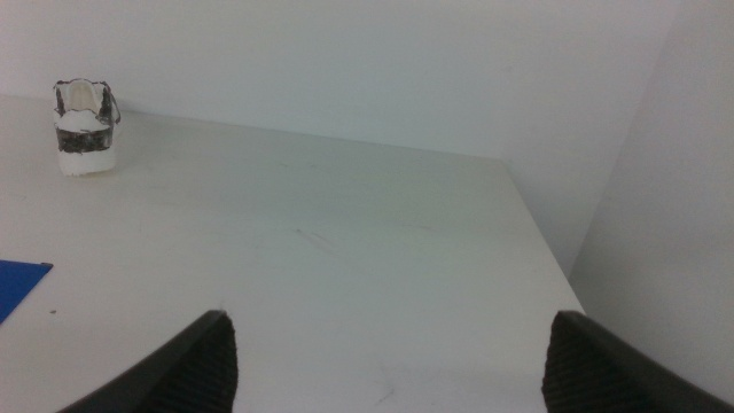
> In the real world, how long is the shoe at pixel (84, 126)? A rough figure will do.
85 mm
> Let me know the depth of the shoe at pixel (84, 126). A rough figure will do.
458 mm
